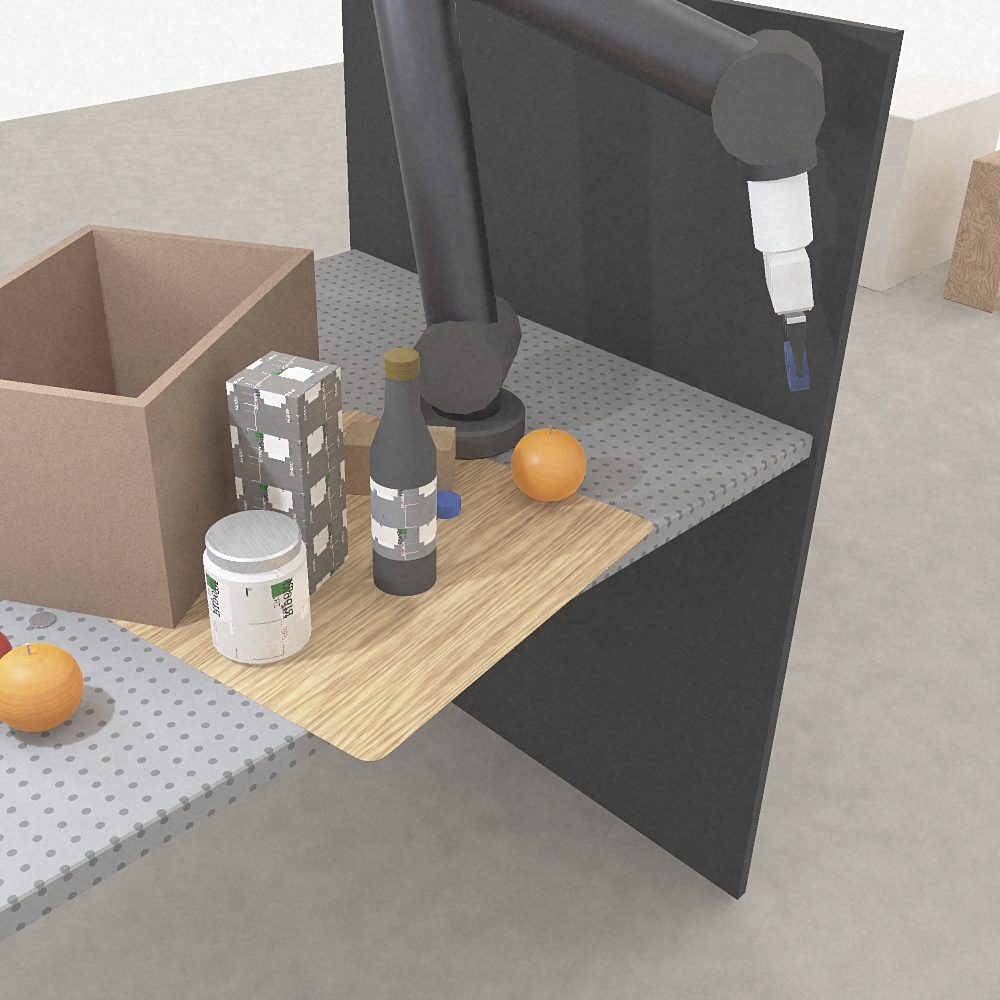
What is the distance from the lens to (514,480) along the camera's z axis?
130.8 centimetres

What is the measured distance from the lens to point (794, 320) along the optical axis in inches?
48.78

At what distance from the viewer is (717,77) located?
1157mm

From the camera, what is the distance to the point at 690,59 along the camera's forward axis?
115.4cm

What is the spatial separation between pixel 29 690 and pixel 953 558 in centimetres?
215.5

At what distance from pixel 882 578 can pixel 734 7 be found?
1.53 meters

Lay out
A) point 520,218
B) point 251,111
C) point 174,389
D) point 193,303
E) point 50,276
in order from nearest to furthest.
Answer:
point 174,389
point 50,276
point 193,303
point 520,218
point 251,111

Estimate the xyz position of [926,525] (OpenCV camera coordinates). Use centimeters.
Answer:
(94.2, 5.6, 277.1)

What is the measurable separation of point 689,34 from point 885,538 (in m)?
1.78

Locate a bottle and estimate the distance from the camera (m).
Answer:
[403, 484], 1.102 m

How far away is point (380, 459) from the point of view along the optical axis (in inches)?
43.19

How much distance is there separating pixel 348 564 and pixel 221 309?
348 mm

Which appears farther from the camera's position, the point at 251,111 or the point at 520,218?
the point at 251,111

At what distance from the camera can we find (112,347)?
1420 millimetres

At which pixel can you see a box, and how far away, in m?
(293, 452), 1.082 m

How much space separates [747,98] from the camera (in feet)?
3.76

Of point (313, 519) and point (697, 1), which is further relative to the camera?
point (697, 1)

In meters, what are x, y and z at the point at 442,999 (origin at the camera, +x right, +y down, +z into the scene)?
(-0.078, 0.675, 1.695)

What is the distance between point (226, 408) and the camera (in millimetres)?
1155
